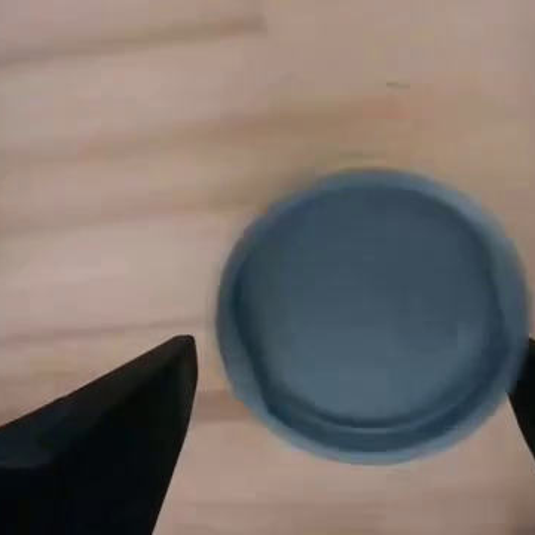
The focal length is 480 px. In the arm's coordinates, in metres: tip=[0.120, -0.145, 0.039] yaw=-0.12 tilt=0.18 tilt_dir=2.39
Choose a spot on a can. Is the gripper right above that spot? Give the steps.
Can: at (372, 305)
Where the gripper would land: (357, 352)
Gap right in the image ≈ 0.004 m
Gap up in the image ≈ 0.012 m
Image right, in the arm's axes = (cos(yaw), sin(yaw)) = (cos(-0.12), sin(-0.12)) = (0.993, -0.120)
Image up, in the arm's axes = (-sin(yaw), cos(yaw)) = (0.120, 0.993)
Move = gap right * image right + gap up * image up = 0.004 * (0.993, -0.120) + 0.012 * (0.120, 0.993) = (0.005, 0.011) m
Target = tip + move = (0.120, -0.145) + (0.005, 0.011) = (0.125, -0.134) m
Distance to move = sqrt(0.005^2 + 0.011^2) = 0.012 m
Lined up (within 0.02 m)? 0.012 < 0.02, so yes
